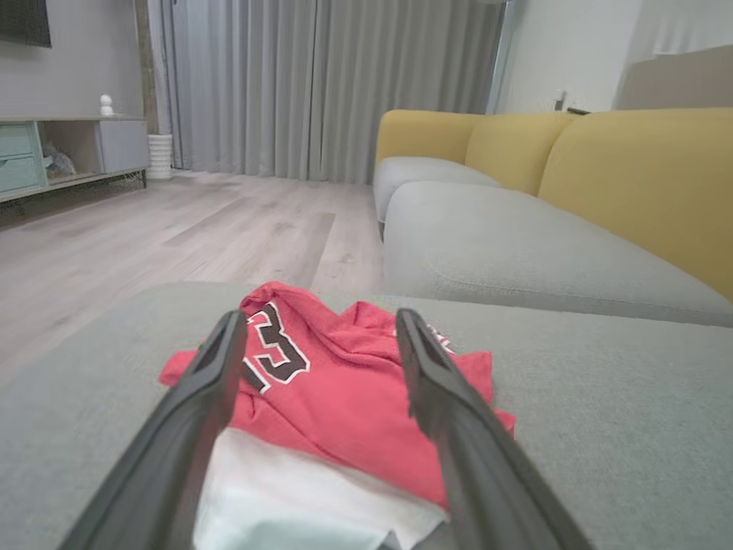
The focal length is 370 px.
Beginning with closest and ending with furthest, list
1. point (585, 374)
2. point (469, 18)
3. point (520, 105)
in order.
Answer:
point (585, 374) < point (520, 105) < point (469, 18)

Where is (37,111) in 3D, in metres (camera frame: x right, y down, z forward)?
(-1.905, -0.967, 1.927)

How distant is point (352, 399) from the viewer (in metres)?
0.230

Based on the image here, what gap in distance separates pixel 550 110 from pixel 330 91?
1899mm

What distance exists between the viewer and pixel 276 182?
328.1 centimetres

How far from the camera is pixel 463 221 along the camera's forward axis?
0.901 metres

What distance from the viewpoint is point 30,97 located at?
6.122 ft

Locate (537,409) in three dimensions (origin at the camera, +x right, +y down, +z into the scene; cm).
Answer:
(12.1, 9.6, 27.6)

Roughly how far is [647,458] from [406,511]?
16.3 centimetres

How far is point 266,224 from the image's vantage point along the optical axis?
2.024 m

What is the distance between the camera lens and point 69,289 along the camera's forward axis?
1088 millimetres

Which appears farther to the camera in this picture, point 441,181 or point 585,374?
point 441,181

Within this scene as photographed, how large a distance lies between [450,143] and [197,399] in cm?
288.6

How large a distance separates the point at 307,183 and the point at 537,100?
187.3 centimetres

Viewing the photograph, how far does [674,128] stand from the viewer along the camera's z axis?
1000 mm

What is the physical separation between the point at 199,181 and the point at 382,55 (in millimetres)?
1904

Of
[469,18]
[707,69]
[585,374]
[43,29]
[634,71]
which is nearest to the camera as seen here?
[585,374]

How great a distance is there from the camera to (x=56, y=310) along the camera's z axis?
0.963 m

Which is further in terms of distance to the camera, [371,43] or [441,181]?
[371,43]

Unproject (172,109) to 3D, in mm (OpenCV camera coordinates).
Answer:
(-1828, -1576, 3367)

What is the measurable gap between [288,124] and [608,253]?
3.245 meters

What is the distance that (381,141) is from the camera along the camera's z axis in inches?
111.86
